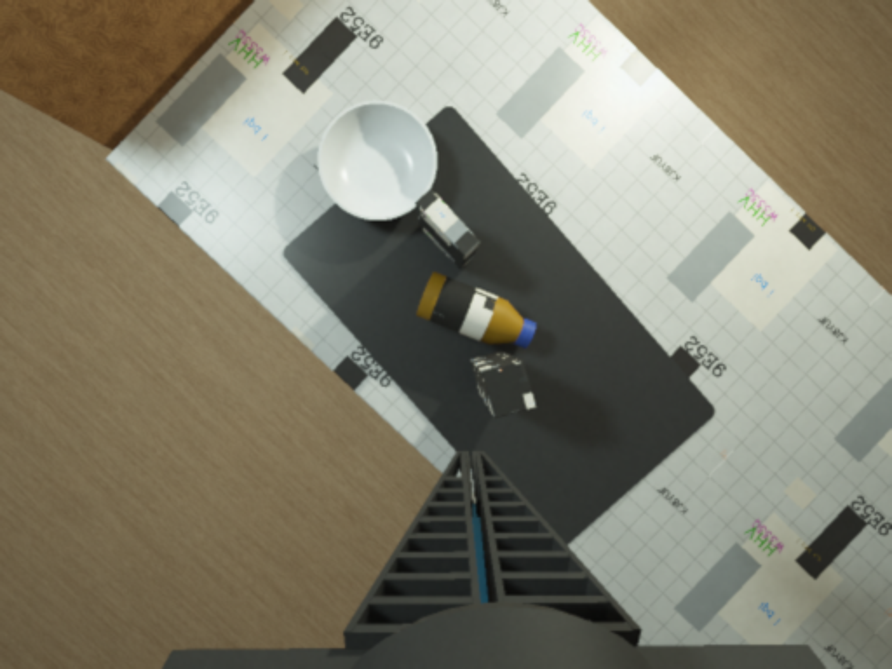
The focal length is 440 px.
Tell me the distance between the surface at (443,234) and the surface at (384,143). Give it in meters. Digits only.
0.159
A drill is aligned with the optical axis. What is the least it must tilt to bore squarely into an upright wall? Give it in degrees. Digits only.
89
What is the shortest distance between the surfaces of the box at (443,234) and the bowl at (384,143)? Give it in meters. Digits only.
0.011
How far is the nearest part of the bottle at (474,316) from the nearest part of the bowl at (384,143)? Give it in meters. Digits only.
0.068
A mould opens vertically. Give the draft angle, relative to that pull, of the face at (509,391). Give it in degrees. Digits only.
90
